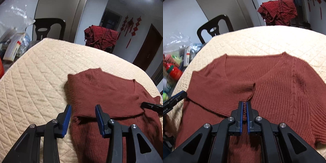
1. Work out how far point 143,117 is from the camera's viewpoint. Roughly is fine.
The depth is 161mm.
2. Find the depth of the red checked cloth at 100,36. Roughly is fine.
The camera is 871mm from the red checked cloth at 100,36.
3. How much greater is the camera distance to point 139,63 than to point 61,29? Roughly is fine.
Close to 1482mm.
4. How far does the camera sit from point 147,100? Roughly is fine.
Point 147,100 sits about 223mm away.
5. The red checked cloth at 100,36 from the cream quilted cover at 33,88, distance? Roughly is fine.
The distance is about 1004mm.
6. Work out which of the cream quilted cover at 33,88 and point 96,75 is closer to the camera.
The cream quilted cover at 33,88 is the nearer one.
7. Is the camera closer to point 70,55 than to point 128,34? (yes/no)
yes
